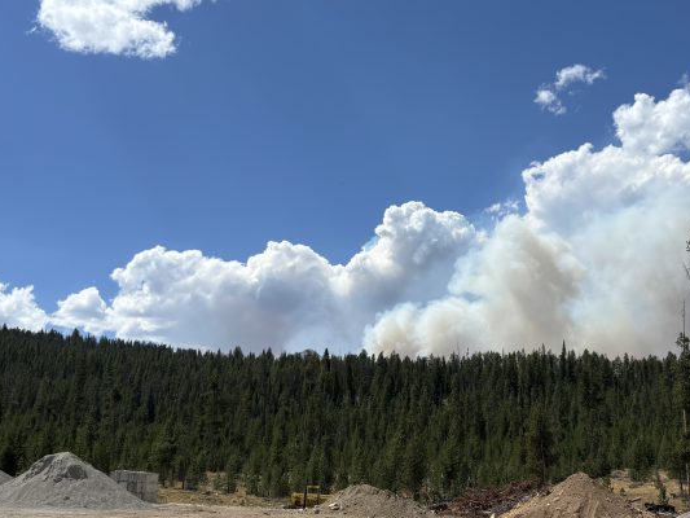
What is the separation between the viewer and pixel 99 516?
3742cm

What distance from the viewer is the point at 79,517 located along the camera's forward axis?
117ft

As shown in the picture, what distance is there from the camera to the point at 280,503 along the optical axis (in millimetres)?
73994

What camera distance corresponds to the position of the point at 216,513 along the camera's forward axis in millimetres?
40466

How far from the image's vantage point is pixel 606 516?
3303 cm

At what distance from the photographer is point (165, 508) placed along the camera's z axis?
4745 cm

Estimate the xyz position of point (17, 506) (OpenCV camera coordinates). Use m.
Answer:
(-18.15, 13.78, 42.88)

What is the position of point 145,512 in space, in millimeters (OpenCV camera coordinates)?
(-10868, 13861, 41833)

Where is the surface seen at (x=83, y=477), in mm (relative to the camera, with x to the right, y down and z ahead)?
(-16661, 13953, 49090)

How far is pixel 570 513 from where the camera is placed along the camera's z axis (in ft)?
111

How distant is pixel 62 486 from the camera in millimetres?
46736

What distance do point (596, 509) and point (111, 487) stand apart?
3050 centimetres

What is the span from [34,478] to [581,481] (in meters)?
33.5

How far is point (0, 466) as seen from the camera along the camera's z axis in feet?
270
